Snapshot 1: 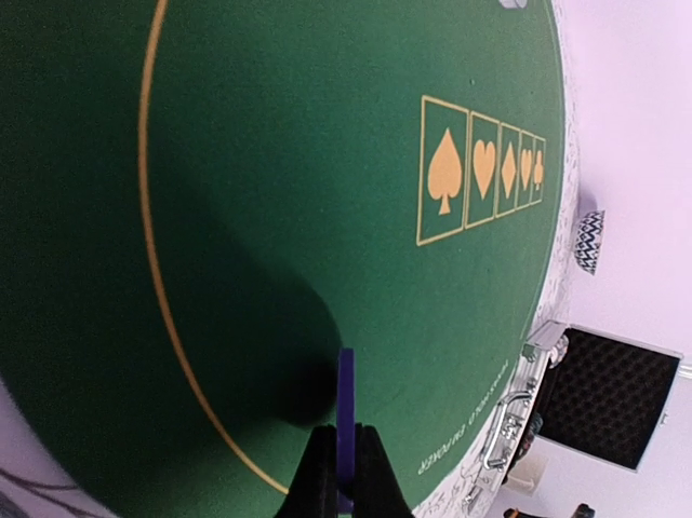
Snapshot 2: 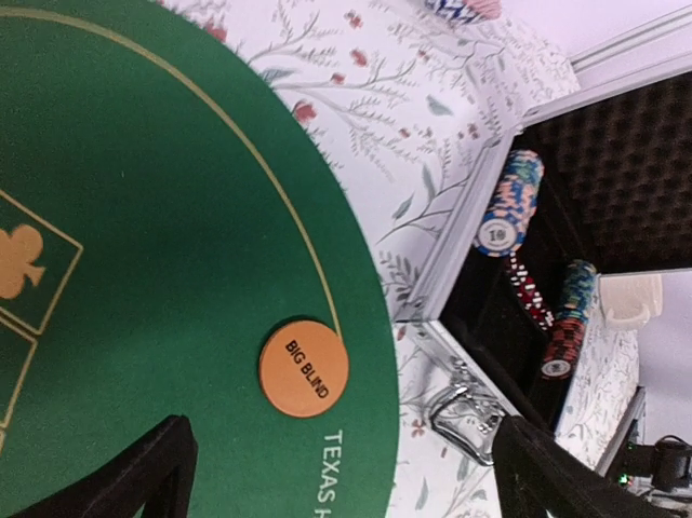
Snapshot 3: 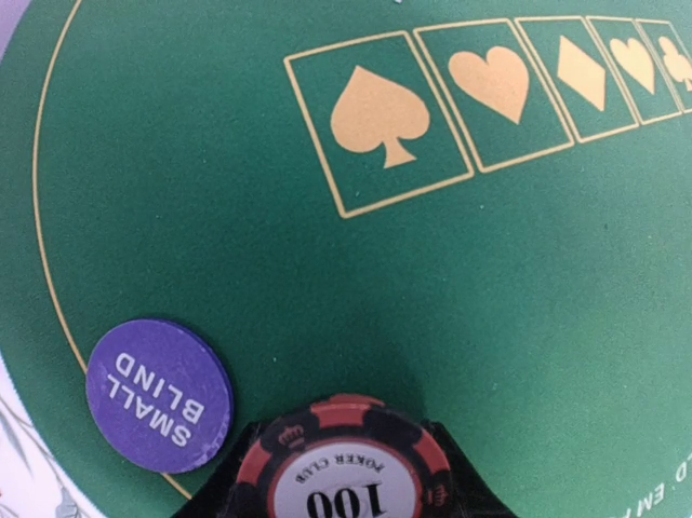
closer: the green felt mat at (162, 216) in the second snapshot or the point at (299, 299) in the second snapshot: The green felt mat at (162, 216) in the second snapshot
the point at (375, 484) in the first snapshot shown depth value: 6 cm
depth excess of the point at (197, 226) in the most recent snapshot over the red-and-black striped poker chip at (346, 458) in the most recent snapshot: 4 cm
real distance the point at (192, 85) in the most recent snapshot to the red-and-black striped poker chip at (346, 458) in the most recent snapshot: 11 cm
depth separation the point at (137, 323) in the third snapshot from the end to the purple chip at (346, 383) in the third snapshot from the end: 3 cm
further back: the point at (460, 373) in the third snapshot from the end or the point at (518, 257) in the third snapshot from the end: The point at (518, 257) in the third snapshot from the end
